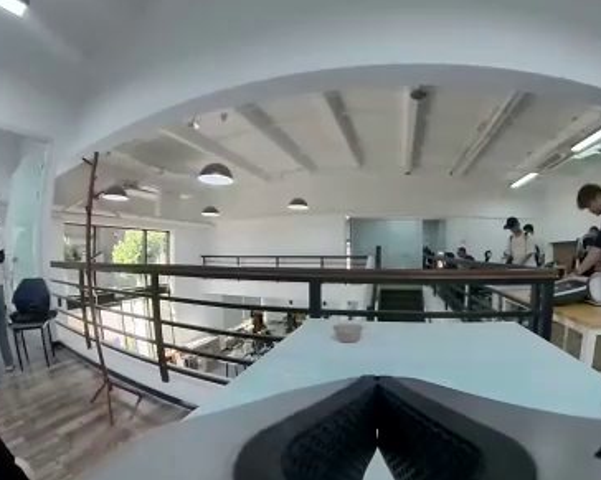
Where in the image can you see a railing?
(260,289)

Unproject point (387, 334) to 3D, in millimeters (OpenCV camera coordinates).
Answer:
(332, 378, 904)

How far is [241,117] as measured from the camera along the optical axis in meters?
4.354

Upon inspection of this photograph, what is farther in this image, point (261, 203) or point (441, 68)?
point (261, 203)

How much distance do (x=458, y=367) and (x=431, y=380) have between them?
0.386 feet

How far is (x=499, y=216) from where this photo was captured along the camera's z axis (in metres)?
4.601

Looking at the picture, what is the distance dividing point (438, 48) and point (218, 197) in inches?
252.48

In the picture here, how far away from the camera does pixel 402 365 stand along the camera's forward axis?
2.062ft

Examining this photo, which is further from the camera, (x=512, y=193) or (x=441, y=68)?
(x=512, y=193)

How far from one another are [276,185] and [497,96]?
5177 mm

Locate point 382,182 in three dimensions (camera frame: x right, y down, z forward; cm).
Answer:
(192.4, -143.5, 574.4)

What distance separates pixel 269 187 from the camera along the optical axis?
652.2cm

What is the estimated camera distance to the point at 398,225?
5768 mm

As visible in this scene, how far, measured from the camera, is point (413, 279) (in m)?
1.134

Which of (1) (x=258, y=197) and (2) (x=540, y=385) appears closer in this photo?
(2) (x=540, y=385)

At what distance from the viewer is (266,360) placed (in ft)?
2.440

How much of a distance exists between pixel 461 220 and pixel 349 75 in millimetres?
5048

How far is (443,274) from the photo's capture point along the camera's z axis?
107.8cm
